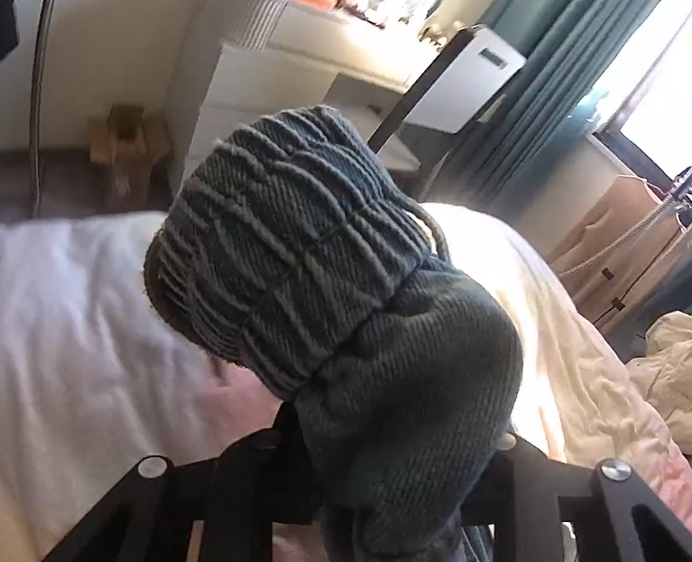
The image puts the spot at <579, 178> at a depth of 4 ft.
Looking through the camera, the spot at <568, 175> is about 4 ft away.
The depth of the spot at <639, 237> is 3 ft.
